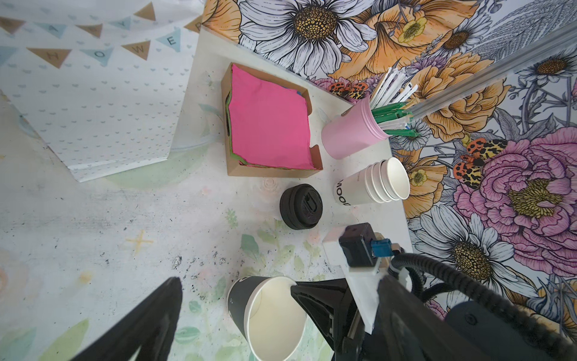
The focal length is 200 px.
how far left right up down to get on the gift bag at (93, 93)
Roughly is fine. Answer in a sentence. Move 14 cm to the left and 7 cm up.
Is the black lid at (301, 206) leftward or rightward of the gripper? Tell me briefly. Confirmed: right.
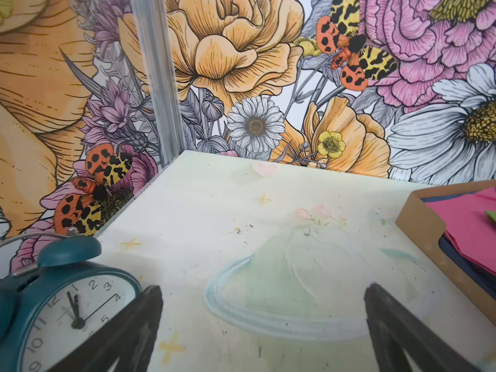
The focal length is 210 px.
Is the shallow cardboard tray at (425, 232) leftward or rightward of the gripper? Tell me briefly. Confirmed: right.
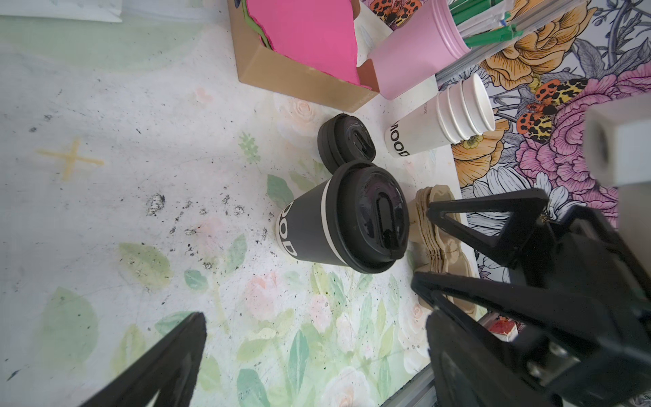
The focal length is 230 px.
Is the cup at (306, 232) leftward or rightward of the gripper? Tell me briefly. Confirmed: left.
